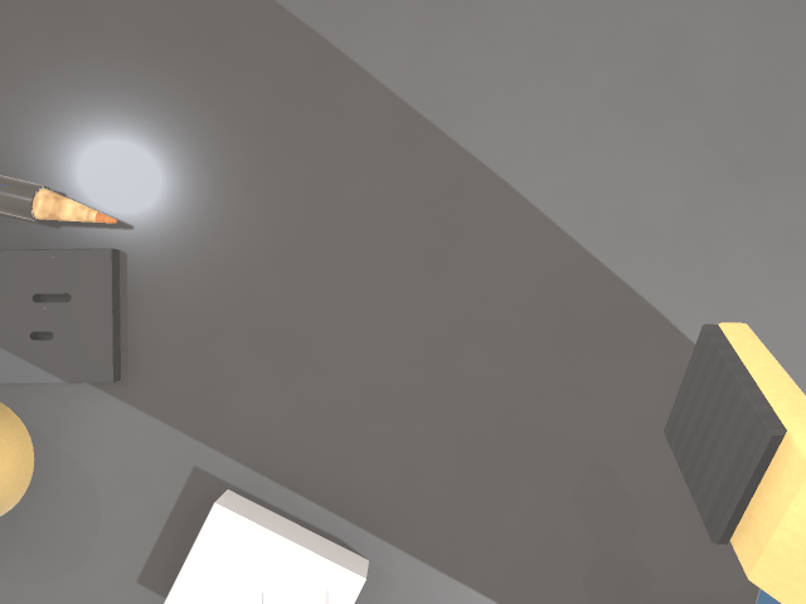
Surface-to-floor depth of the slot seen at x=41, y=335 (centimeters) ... 0.7
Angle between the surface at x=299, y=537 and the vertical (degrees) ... 1
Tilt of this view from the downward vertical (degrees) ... 1
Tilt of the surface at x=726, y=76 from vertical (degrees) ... 90
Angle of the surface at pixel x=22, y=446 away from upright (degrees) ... 0
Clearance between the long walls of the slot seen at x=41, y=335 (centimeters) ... 0.5
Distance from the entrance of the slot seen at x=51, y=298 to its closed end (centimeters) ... 0.7
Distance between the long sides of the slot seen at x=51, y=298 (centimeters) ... 0.5
